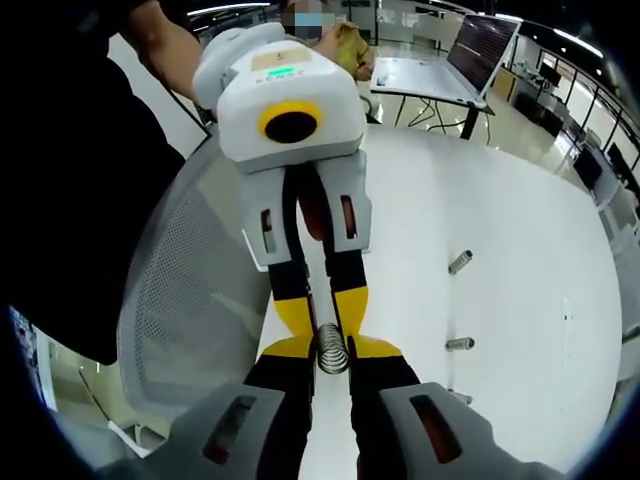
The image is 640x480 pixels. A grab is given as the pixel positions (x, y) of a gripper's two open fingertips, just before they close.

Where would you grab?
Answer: [[444, 341], [472, 348]]

